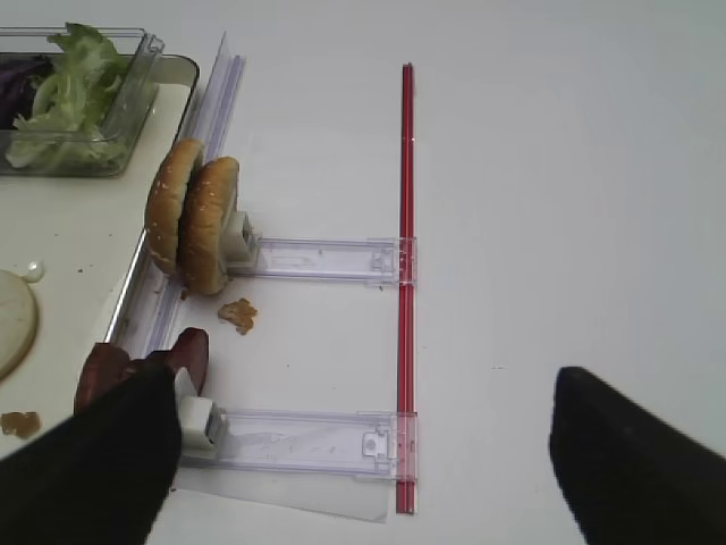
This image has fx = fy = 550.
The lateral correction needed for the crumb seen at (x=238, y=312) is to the left.
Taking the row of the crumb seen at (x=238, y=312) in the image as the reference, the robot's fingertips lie below it.
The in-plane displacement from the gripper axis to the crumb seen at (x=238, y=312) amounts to 3.3 in to the left and 4.0 in down.
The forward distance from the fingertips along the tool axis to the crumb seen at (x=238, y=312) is 9.4 in.
